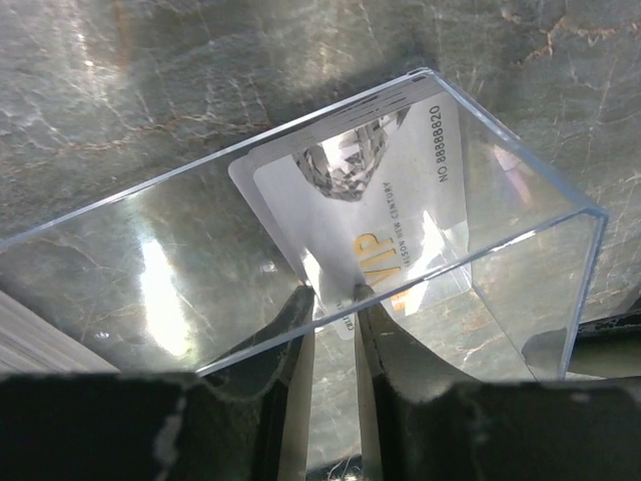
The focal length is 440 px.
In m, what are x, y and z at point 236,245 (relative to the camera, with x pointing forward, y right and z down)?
(0.139, -0.026, 0.001)

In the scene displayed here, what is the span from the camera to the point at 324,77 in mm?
109

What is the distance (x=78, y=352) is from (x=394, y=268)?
11.4cm

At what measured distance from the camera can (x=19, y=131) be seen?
0.330 ft

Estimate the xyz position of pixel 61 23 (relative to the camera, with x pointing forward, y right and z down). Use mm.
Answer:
(88, -52, -43)

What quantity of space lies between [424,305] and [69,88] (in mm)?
149

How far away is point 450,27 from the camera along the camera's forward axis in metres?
0.11

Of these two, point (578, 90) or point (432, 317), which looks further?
point (432, 317)

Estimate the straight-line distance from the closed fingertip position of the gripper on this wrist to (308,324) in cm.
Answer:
4.3

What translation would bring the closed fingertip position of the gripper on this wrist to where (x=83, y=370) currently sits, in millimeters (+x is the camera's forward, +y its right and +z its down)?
(15, -93, 29)

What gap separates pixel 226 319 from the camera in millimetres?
161

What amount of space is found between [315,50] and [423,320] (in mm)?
132

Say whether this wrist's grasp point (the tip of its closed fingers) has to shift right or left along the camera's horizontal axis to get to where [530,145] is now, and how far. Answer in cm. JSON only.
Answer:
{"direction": "right", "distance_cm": 6.5}

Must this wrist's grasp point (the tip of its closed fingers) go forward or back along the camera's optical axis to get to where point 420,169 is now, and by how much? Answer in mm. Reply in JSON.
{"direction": "back", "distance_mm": 22}

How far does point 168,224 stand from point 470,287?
0.418 feet

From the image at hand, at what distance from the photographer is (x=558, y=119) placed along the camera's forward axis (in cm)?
13.6

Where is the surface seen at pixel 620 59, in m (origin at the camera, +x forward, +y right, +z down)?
(0.125, 0.090, -0.054)

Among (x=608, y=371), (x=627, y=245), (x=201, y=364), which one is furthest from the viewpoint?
(x=627, y=245)

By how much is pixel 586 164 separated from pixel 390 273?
83 millimetres

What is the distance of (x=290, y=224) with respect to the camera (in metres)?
0.13

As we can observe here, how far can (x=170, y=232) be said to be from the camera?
0.424 ft

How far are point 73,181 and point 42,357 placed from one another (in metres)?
0.07

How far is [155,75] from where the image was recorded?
9.9 centimetres

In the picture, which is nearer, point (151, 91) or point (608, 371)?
point (151, 91)

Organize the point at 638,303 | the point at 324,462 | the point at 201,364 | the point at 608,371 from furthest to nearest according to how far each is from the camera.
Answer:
the point at 324,462
the point at 638,303
the point at 201,364
the point at 608,371

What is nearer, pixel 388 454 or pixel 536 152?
pixel 388 454

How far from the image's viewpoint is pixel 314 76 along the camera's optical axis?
0.11 meters
